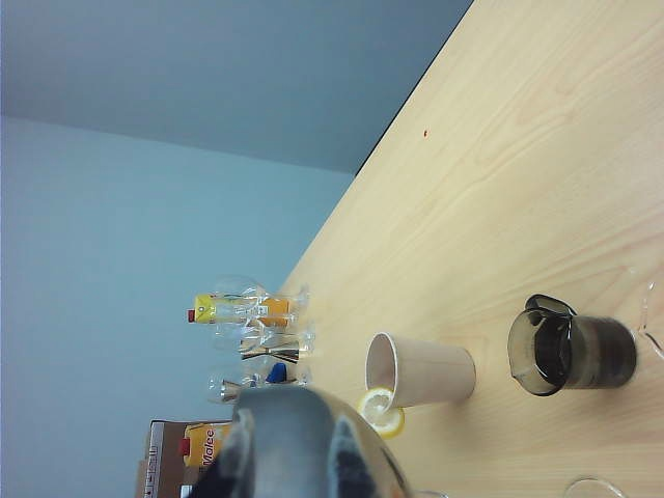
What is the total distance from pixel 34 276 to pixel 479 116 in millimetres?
1979

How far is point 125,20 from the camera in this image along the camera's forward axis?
1.740 meters

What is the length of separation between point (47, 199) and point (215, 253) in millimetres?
742

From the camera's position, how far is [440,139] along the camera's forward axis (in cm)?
59.1

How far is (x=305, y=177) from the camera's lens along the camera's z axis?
8.595 ft

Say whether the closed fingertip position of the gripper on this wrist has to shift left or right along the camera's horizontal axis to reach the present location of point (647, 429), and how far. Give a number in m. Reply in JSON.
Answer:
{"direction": "right", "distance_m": 0.209}

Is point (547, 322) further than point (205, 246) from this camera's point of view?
No

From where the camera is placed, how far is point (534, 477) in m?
0.390

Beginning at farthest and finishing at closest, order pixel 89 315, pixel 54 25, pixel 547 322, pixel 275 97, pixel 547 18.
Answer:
pixel 275 97, pixel 89 315, pixel 54 25, pixel 547 18, pixel 547 322

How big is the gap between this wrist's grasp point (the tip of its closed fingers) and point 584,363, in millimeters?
270

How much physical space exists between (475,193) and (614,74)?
17.9 cm

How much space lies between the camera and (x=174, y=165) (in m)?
2.351

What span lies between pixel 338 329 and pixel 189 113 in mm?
1684

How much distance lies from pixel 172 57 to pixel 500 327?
6.134 feet

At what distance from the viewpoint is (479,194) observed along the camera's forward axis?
0.503 metres

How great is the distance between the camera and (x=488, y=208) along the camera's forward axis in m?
0.487

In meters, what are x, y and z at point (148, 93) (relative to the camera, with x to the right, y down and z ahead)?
(-0.823, -0.669, 2.065)

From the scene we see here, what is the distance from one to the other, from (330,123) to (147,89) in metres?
0.845

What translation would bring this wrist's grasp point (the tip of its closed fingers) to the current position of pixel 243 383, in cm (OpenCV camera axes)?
(-19.2, 25.2, 90.9)

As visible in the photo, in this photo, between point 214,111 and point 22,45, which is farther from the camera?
point 214,111

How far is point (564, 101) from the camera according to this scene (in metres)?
0.403

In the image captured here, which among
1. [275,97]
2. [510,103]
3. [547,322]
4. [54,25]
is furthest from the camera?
[275,97]

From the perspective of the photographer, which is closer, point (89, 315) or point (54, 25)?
point (54, 25)

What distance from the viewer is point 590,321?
320 mm

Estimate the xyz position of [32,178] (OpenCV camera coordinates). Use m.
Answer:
(-1.334, -0.300, 2.071)

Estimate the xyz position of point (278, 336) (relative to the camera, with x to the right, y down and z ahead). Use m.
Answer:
(-0.134, 0.201, 1.065)

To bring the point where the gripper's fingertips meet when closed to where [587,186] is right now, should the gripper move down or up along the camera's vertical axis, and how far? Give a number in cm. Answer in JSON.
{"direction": "up", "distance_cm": 8.5}
